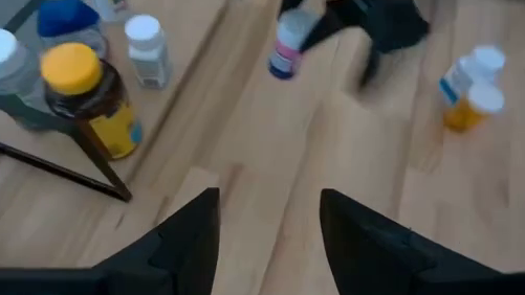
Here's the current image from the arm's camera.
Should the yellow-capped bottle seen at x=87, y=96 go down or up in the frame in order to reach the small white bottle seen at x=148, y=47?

Up

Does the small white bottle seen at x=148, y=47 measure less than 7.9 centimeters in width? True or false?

True

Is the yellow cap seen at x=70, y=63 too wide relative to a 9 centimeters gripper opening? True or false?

False

